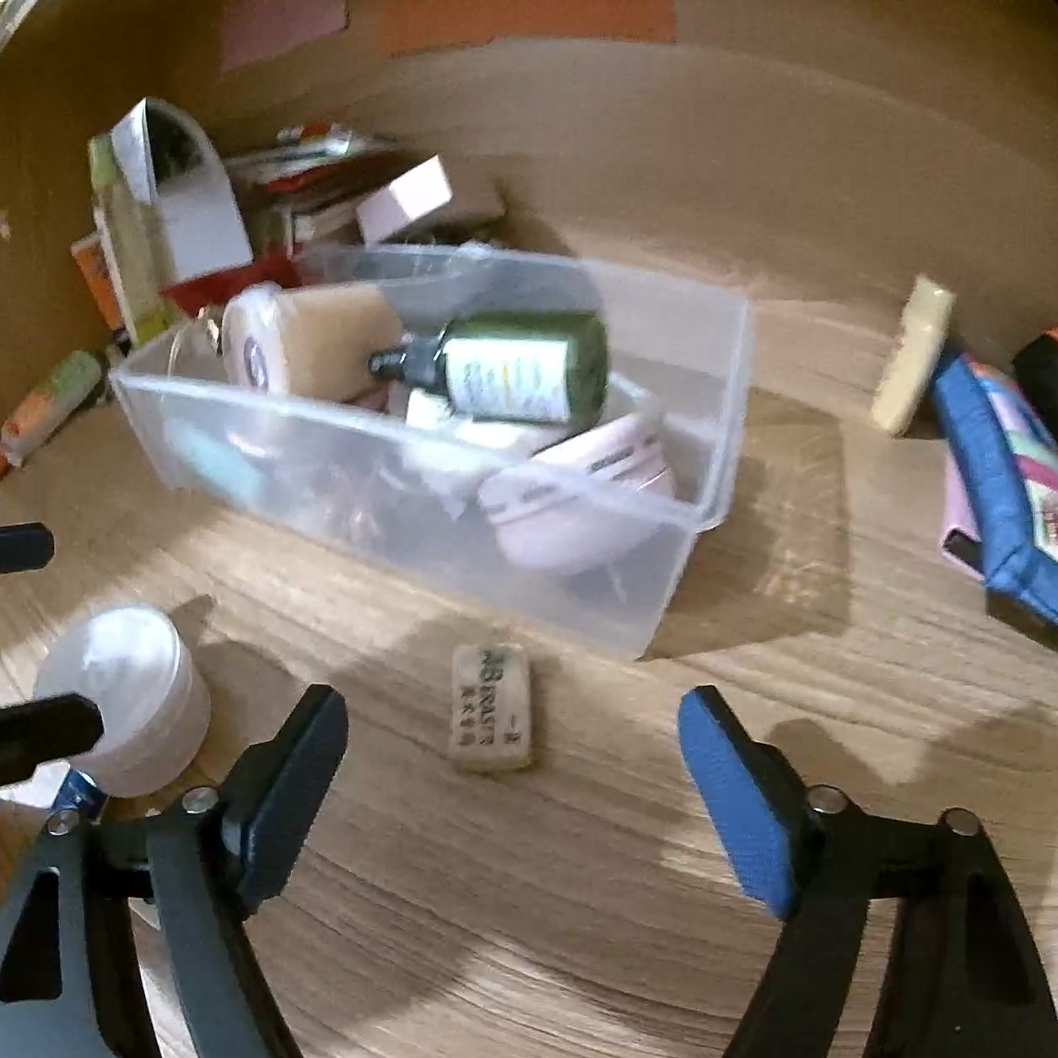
Operator: How wide must the gripper open to fit around the worn eraser @ 490,705?
Robot: 24 mm
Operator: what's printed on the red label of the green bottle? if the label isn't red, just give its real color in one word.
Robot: white
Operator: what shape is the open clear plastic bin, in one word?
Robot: rectangular
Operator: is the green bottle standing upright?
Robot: no, it's lying on its side
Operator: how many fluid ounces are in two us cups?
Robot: 16 fluid ounces
